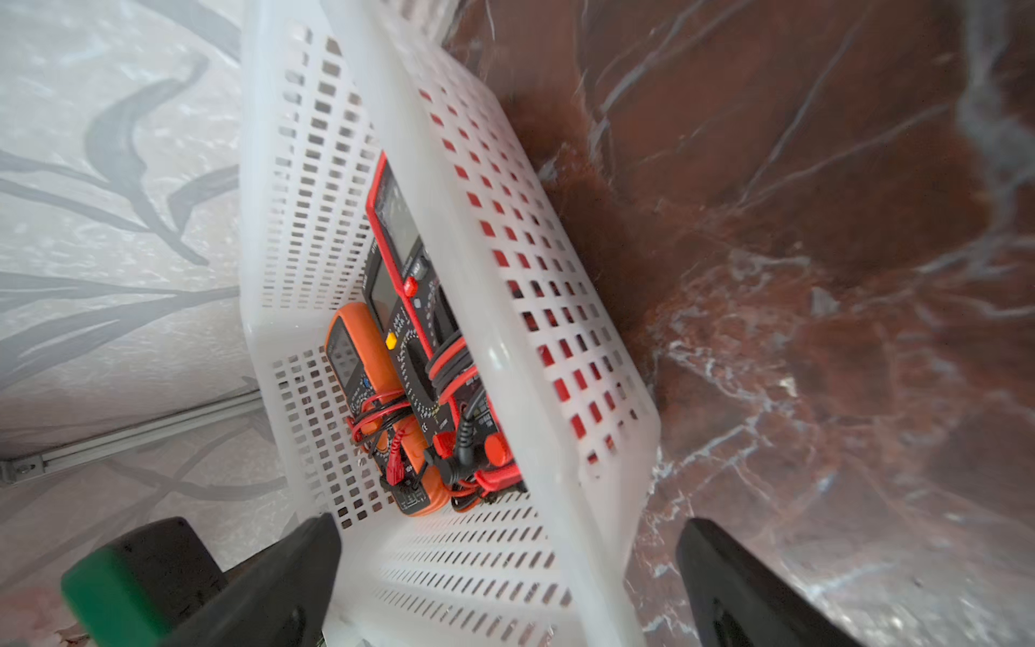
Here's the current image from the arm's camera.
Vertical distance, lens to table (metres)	0.154
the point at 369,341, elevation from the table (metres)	0.043
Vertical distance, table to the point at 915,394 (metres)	0.000
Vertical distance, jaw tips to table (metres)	0.101
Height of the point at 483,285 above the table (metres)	0.105
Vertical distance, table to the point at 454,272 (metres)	0.107
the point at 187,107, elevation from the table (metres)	0.120
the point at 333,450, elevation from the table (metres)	0.071
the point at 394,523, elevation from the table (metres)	0.051
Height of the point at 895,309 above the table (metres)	0.000
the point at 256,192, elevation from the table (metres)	0.101
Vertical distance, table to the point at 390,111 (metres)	0.106
